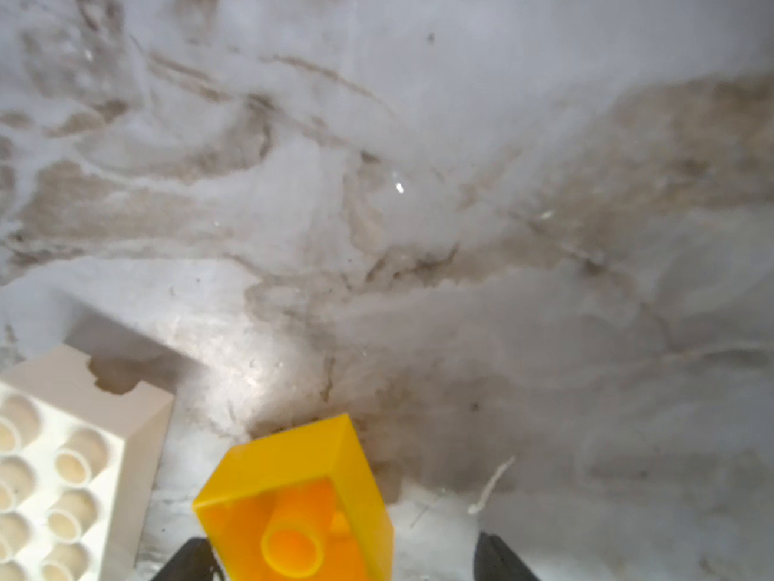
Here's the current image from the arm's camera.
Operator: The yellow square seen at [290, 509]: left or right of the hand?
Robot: Left
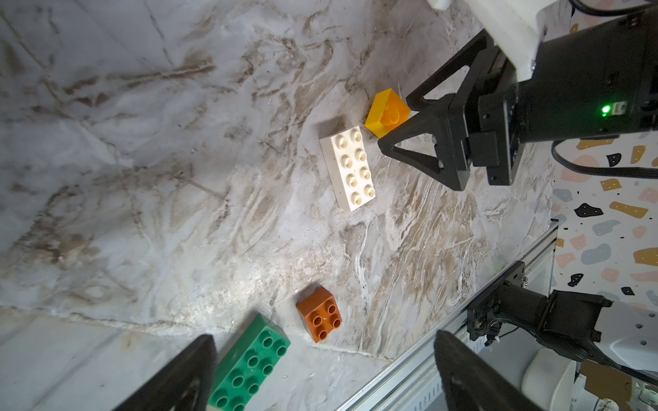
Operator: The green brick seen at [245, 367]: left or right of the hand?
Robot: Left
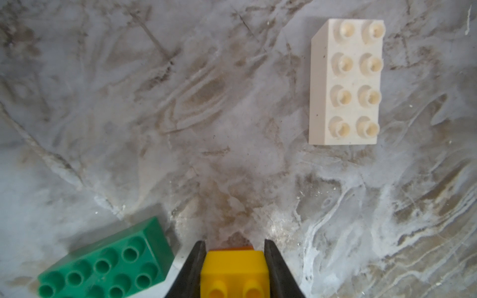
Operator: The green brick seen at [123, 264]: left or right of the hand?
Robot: Left
